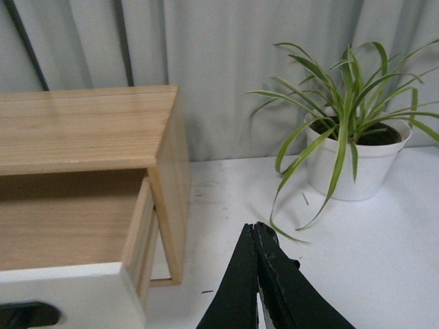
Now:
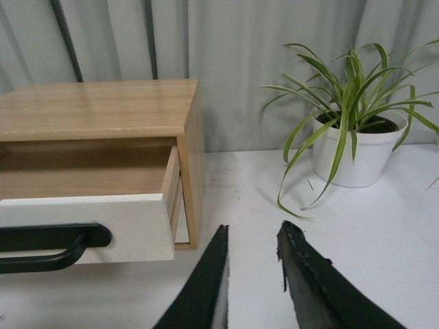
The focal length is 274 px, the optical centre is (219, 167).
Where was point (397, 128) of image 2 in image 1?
[399, 136]
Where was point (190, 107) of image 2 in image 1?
[165, 126]
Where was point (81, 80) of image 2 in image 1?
[45, 88]
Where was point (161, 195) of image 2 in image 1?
[119, 264]
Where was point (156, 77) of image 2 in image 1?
[131, 83]
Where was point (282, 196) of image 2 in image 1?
[275, 214]
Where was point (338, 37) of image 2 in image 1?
[334, 35]
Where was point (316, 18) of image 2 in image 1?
[310, 15]
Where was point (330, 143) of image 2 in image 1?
[328, 155]
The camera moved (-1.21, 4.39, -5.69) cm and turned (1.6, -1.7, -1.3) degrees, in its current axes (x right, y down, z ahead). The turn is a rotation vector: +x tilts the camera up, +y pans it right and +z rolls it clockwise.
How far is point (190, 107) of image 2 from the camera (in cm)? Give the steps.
Match in image 1: (165, 126)
Lens distortion: small
Corrected for the turn = (165, 126) rotated by (-1.6, 1.7, 1.3) degrees = (174, 133)
Disparity in y = 133 − 107 = 26 px
Pixels from centre = 133 − 167 = -34 px
Depth = (focal length × move down − pixels from centre × move ahead) / disparity = (274 × 4.39 − (-34) × (-5.69)) / 26 = (1202.86 − 193.46) / 26 = 1009.4 / 26 = 38.8 cm
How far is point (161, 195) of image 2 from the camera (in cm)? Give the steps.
Match in image 1: (119, 264)
Lens distortion: small
Corrected for the turn = (119, 264) rotated by (-1.6, 1.7, 1.3) degrees = (125, 269)
Disparity in y = 269 − 195 = 74 px
Pixels from centre = 269 − 167 = 102 px
Depth = (focal length × move down − pixels from centre × move ahead) / disparity = (274 × 4.39 − 102 × (-5.69)) / 74 = (1202.86 − (-580.38)) / 74 = 1783.24 / 74 = 24.1 cm
